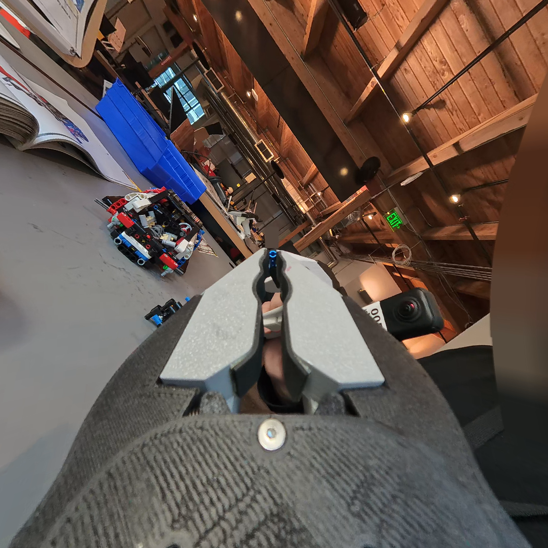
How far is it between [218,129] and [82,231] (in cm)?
383.1

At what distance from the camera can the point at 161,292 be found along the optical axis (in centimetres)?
28.0

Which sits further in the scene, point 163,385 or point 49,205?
point 49,205

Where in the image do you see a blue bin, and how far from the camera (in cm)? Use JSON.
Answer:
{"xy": [148, 142], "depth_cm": 57.8}

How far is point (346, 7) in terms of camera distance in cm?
241.1

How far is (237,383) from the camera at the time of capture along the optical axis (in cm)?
7.0

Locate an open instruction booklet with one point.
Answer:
(44,118)

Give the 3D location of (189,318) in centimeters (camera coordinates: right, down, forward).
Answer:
(-3.1, 1.6, 8.4)

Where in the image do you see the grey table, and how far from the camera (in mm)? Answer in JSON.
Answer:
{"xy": [59, 296], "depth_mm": 159}

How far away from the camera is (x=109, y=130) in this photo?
0.599 metres

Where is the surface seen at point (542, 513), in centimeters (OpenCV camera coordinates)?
(17.4, 15.5, 14.9)

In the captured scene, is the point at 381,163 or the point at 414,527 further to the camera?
the point at 381,163

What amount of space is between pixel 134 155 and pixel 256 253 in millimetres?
646

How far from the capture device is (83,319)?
163 mm

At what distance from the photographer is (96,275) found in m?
0.204

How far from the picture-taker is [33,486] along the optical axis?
9.2 cm

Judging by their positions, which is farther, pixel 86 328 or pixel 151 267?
pixel 151 267

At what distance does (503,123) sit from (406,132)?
1.447 meters

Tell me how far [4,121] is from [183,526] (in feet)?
1.047

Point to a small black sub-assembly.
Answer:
[164,311]

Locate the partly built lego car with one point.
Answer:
(154, 228)

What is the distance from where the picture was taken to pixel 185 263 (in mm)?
391

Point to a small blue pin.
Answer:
[272,257]
